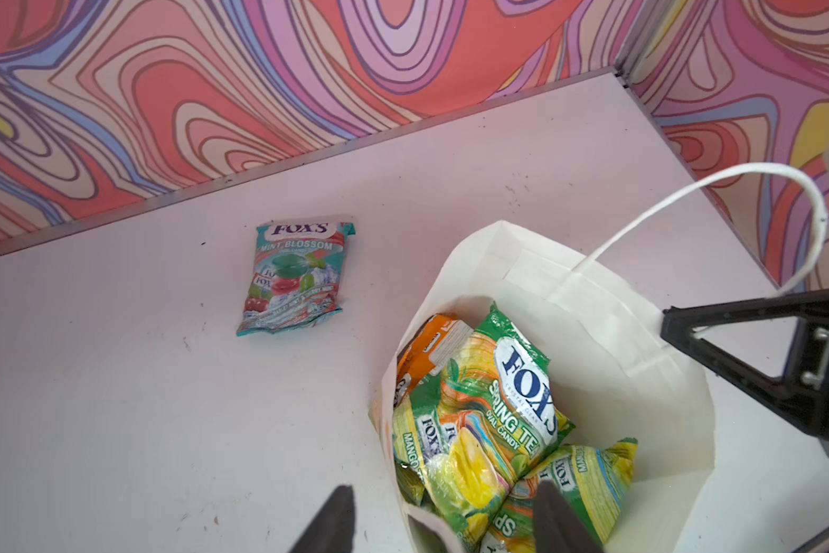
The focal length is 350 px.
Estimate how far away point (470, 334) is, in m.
0.28
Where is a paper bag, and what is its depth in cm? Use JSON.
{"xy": [627, 386], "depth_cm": 26.4}
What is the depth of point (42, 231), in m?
0.51
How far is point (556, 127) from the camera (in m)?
0.62
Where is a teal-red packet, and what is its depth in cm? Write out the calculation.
Location: (300, 250)
Endpoints: (287, 330), (306, 222)
Size in pixels = √((306 - 287)² + (330 - 222)²) = 110 px
True size ≈ 13.9 cm
Depth = focal length × true size / size in pixels = 350 × 13.9 / 110 = 44.2 cm
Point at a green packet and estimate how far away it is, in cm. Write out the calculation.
Location: (479, 422)
Endpoints: (423, 378), (529, 468)
Size in pixels = √((529 - 423)² + (468 - 378)²) = 139 px
True size ≈ 10.2 cm
Depth = focal length × true size / size in pixels = 350 × 10.2 / 139 = 25.7 cm
